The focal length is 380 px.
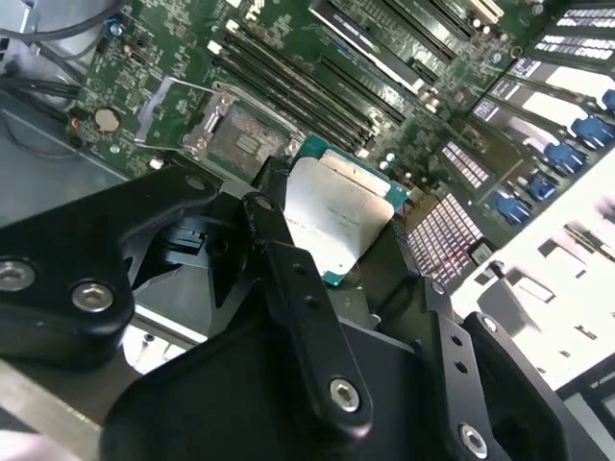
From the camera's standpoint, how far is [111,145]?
34.8 cm

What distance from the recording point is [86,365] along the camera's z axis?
6.1 cm

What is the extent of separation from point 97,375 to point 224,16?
304mm

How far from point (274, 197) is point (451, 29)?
25.3cm

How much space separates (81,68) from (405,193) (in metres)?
0.323

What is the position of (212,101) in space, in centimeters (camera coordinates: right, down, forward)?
(-7.8, -10.6, 31.8)

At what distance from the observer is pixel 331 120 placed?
0.335 metres

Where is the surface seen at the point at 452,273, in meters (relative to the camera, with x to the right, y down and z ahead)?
(0.103, 0.032, 0.269)

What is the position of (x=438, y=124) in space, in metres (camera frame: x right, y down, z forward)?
(0.118, -0.092, 0.337)

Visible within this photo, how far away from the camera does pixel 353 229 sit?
15.1 cm

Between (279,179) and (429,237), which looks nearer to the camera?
(279,179)

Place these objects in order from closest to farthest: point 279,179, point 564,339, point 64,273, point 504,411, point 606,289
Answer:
point 64,273, point 504,411, point 279,179, point 606,289, point 564,339

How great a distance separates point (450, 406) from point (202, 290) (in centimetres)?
26.2

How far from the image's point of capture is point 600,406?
132.8 centimetres

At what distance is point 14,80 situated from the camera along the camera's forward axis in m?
0.323

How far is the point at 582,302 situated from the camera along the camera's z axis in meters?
0.461

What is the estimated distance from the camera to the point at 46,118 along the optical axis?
0.348m

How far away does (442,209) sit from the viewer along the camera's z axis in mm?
326

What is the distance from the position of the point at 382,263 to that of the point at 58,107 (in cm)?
35.0

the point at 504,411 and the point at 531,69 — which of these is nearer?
the point at 504,411

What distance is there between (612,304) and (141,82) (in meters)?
0.580

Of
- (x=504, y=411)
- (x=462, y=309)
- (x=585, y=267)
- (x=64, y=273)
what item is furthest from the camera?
(x=585, y=267)

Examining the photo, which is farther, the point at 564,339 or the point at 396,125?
the point at 564,339
